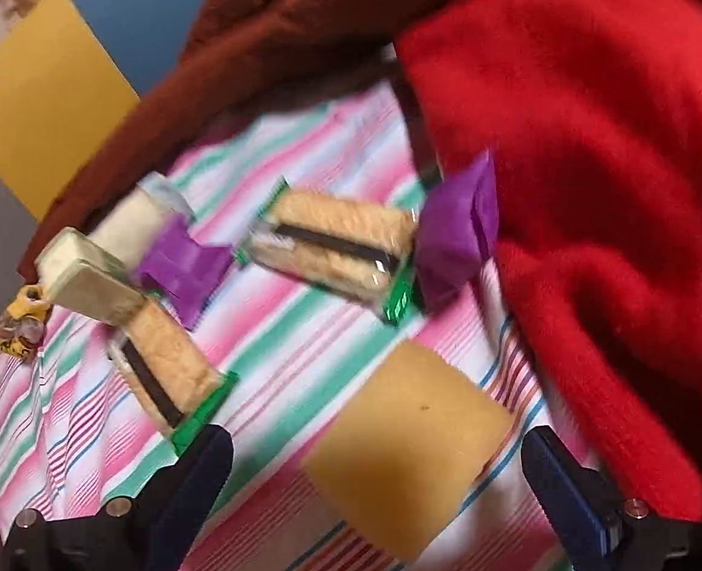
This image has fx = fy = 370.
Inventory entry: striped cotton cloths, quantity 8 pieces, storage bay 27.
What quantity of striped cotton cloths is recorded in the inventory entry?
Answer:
The recorded quantity is 8 pieces.
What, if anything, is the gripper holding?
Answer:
The gripper does not appear to be holding anything.
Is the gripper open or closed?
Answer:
It is open.
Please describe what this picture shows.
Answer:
Several wrapped items, some with green ends and some purple, lie on a striped cloth with a tan square object, beside red and brown fabric, with two dark gripper fingers at the bottom edge.
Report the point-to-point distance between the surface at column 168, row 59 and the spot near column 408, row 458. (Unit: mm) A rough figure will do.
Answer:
885 millimetres.
